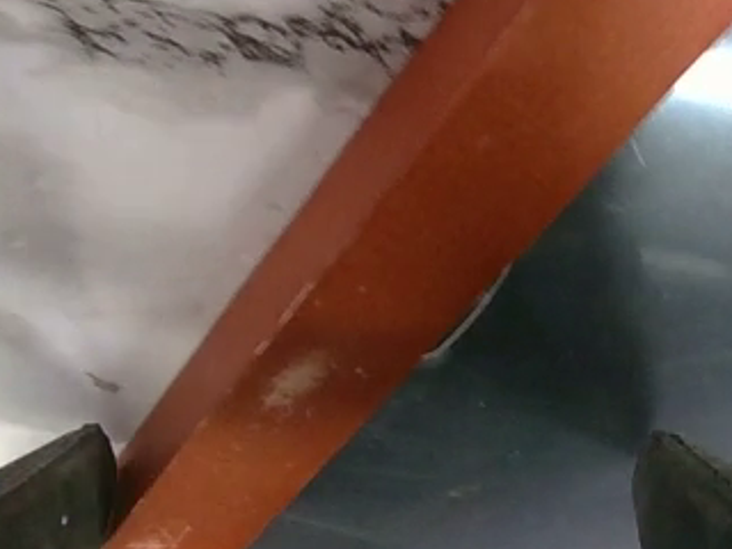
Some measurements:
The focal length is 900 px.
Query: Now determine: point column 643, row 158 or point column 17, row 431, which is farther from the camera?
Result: Point column 17, row 431
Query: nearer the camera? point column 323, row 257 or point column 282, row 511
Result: Point column 323, row 257
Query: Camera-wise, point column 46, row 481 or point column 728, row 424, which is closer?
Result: Point column 46, row 481
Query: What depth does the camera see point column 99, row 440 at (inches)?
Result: 5.9 in
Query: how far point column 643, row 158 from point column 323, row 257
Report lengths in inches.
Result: 1.8 in
